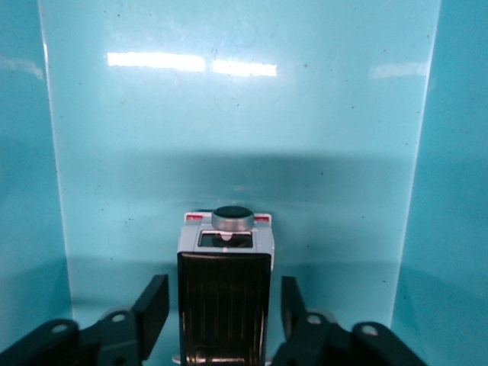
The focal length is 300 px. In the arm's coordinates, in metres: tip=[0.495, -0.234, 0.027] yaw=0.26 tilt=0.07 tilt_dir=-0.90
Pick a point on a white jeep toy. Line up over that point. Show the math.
White jeep toy: pixel (226, 297)
Going straight down, the gripper lands at: (226, 291)
Offset right in the picture ≈ 0.001 m
Offset up in the picture ≈ 0.010 m (as if seen from straight overhead; perspective puts the point's pixel below the landing spot)
Picture right, in the arm's axes = (cos(yaw), sin(yaw)) = (cos(0.26), sin(0.26)) = (0.966, 0.257)
Picture up, in the arm's axes = (-sin(yaw), cos(yaw)) = (-0.257, 0.966)
Move = offset right × picture right + offset up × picture up = 0.001 × (0.966, 0.257) + 0.010 × (-0.257, 0.966) = (-0.002, 0.010) m
New position = tip + move = (0.495, -0.234) + (-0.002, 0.010) = (0.493, -0.224) m
Length of the move = √((-0.002)² + 0.010²) = 0.010 m
Lined up before moving (within 0.02 m)? 0.010 < 0.02, so yes
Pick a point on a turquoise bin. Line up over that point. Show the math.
Turquoise bin: pixel (237, 114)
Going straight down, the gripper lands at: (226, 291)
Offset right in the picture ≈ 0.008 m
Offset up in the picture ≈ 0.097 m
Picture right, in the arm's axes = (cos(yaw), sin(yaw)) = (cos(0.26), sin(0.26)) = (0.966, 0.257)
Picture up, in the arm's axes = (-sin(yaw), cos(yaw)) = (-0.257, 0.966)
Move = offset right × picture right + offset up × picture up = 0.008 × (0.966, 0.257) + 0.097 × (-0.257, 0.966) = (-0.017, 0.096) m
New position = tip + move = (0.495, -0.234) + (-0.017, 0.096) = (0.478, -0.138) m
Length of the move = √((-0.017)² + 0.096²) = 0.097 m
Lined up before moving (within 0.02 m)? 0.097 ≥ 0.02, so no
